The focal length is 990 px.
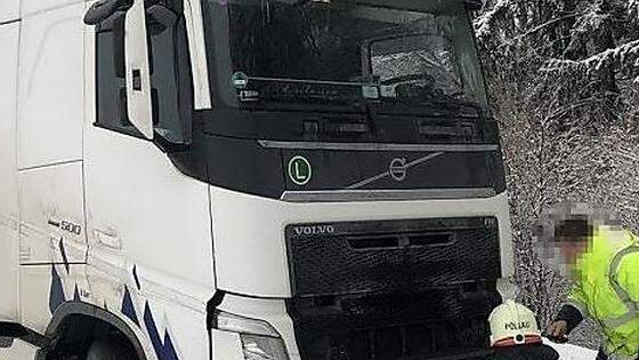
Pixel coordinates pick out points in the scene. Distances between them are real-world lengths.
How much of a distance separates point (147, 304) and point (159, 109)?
1.01 meters

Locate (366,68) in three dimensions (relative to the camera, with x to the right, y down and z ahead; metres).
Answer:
(0.24, -0.59, 5.27)

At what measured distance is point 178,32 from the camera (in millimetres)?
4911

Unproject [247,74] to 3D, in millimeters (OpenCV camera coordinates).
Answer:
(-359, -516, 4855)

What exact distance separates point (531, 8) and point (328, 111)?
1282 cm

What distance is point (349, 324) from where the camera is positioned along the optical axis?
16.1 ft

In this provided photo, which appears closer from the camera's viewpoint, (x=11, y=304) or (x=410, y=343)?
(x=410, y=343)

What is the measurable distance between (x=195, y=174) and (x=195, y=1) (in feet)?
2.86

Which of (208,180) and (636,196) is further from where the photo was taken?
(636,196)

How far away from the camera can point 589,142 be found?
14828mm

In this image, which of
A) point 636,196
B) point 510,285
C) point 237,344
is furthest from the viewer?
point 636,196

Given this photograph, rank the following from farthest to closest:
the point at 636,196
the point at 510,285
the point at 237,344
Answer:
the point at 636,196
the point at 510,285
the point at 237,344

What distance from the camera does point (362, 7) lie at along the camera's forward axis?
5.36 m

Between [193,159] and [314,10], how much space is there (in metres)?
1.03

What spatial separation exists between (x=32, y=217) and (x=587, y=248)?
3.22 meters

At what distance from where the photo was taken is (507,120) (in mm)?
15293

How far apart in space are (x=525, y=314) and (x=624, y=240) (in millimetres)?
688

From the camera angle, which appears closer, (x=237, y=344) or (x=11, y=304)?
(x=237, y=344)

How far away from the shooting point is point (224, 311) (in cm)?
472

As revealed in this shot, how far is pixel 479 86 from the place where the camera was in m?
5.85

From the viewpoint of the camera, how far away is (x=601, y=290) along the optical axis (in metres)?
4.99

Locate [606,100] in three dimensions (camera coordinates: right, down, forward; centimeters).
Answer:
(446, -125, 1604)

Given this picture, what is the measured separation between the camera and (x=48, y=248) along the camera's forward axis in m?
5.81
